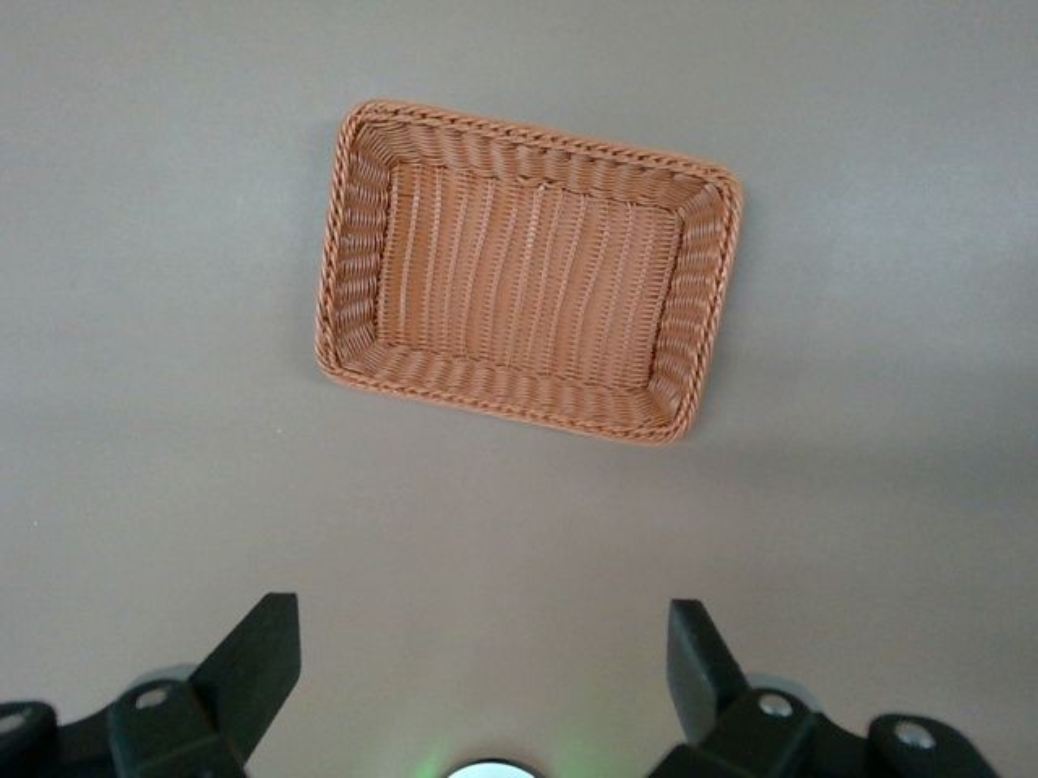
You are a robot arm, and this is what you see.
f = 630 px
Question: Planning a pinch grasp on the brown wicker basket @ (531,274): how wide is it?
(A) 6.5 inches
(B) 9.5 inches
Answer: B

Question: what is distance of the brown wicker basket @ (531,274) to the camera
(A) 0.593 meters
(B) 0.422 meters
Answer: A

